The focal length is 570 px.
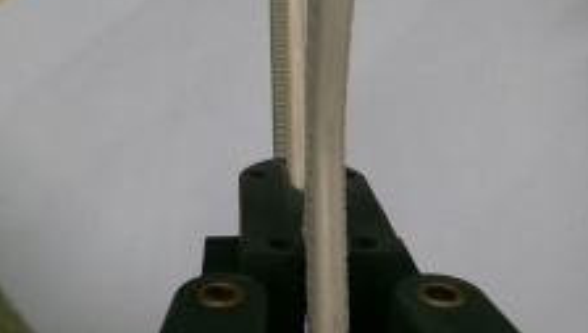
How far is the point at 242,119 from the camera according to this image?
371 millimetres

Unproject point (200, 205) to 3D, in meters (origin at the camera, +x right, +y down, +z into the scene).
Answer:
(-0.056, 0.024, 0.337)

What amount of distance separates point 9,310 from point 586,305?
30.9 cm

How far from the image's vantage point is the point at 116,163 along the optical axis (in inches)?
13.88

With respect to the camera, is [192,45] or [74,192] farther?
[192,45]

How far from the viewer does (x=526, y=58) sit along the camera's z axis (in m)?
0.40

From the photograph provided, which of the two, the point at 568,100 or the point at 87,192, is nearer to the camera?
the point at 87,192

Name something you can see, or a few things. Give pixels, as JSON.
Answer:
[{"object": "hanger", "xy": [332, 132]}]

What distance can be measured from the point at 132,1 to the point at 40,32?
0.233 feet

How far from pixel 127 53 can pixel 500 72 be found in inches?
10.09

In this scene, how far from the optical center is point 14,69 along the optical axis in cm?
39.3

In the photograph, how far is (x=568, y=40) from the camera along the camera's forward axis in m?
0.41

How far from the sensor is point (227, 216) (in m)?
0.33

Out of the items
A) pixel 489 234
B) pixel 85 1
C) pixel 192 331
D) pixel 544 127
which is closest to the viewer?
pixel 192 331

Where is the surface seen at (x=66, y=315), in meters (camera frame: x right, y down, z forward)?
(-0.125, 0.082, 0.300)

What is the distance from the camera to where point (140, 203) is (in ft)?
1.11

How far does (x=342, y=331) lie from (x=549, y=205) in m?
0.30

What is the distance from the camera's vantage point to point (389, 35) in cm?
41.2
